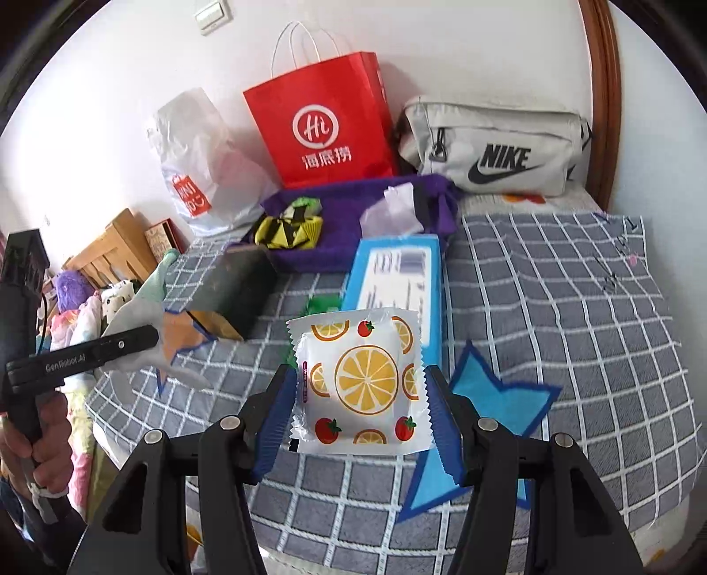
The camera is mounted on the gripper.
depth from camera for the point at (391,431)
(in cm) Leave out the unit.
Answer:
10.3
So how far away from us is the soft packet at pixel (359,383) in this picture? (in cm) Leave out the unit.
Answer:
10.9
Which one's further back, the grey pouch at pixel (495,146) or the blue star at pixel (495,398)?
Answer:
grey pouch
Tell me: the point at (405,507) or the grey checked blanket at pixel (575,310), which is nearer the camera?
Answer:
point at (405,507)
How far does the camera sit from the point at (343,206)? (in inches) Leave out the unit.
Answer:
18.6
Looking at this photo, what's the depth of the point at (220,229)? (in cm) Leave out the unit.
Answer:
53.7
